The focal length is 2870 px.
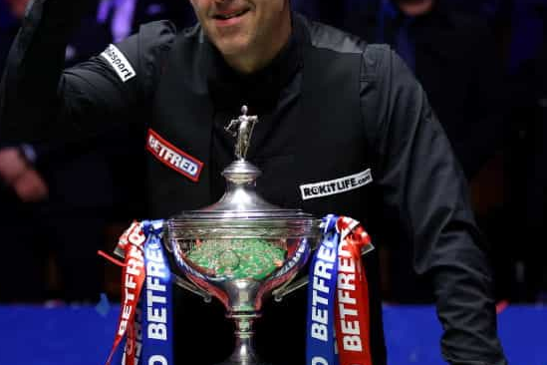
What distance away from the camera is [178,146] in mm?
6132

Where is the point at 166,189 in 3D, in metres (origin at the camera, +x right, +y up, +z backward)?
(-0.23, -0.02, -6.19)

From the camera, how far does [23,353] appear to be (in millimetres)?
10090

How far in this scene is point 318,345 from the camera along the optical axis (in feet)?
17.9

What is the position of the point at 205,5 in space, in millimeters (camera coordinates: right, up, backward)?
(-135, 351, -5698)

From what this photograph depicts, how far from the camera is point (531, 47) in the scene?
46.0 ft

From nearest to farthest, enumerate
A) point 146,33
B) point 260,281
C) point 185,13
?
point 260,281, point 146,33, point 185,13

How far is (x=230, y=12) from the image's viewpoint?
5706mm

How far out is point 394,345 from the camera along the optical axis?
9746 mm

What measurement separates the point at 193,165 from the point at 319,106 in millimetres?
295

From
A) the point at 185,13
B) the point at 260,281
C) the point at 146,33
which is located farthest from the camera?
the point at 185,13

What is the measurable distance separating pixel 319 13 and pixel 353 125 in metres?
7.80

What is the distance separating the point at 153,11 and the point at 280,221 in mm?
8777

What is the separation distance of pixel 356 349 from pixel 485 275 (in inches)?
11.9

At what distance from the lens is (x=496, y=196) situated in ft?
45.2

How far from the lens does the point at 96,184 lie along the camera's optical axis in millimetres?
13839

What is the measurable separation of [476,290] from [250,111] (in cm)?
86

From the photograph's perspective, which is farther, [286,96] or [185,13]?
[185,13]

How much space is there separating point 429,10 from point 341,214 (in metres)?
7.34

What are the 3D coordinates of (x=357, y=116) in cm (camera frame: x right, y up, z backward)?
(18, 14, -606)

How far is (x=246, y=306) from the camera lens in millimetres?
5430

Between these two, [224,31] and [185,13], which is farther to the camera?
[185,13]

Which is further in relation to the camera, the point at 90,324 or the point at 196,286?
the point at 90,324
